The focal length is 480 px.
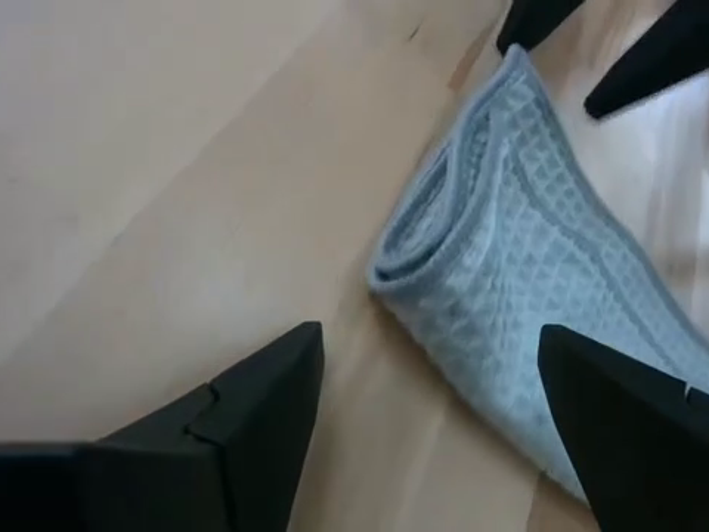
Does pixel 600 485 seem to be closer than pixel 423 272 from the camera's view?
Yes

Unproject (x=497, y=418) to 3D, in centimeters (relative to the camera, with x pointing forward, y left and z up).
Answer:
(11.7, -3.6, -3.8)

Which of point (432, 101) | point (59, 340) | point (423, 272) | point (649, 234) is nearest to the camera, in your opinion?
point (59, 340)

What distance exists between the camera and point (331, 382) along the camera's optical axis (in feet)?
0.332

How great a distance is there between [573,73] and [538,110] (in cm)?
7.3

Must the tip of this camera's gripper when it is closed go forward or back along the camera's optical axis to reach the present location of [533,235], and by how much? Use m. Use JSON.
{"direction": "forward", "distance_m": 0.031}

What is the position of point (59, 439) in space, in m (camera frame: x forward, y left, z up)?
(0.075, 0.045, -0.026)

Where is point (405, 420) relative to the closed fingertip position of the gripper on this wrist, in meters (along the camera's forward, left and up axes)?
(0.001, 0.006, -0.015)

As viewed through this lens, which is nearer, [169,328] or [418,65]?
[169,328]

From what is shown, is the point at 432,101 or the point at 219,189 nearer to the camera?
the point at 219,189

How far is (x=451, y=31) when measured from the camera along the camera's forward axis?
151mm

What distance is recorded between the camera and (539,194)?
145 millimetres

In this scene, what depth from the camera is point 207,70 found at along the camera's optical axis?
0.101 meters

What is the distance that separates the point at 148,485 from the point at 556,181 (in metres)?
0.143

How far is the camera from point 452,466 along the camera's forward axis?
0.114m

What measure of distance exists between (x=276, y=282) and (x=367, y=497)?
4.9 centimetres

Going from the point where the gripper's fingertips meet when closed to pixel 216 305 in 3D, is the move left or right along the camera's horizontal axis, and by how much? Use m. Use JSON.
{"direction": "left", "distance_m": 0.044}

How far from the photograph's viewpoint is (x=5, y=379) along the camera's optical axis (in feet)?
0.239

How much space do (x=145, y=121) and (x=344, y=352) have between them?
6.0cm

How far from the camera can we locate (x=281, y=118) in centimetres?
10.7

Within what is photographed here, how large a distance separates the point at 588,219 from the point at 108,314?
0.144 meters

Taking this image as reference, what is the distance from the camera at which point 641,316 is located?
0.549ft

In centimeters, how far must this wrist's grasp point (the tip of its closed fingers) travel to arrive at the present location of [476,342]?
1.1

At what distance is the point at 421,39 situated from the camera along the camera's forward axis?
141 millimetres

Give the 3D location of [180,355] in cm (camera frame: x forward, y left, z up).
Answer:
(8.7, 3.1, -1.6)

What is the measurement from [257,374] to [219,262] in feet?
0.083

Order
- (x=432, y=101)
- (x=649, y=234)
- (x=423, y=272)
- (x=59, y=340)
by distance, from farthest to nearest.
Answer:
1. (x=649, y=234)
2. (x=432, y=101)
3. (x=423, y=272)
4. (x=59, y=340)
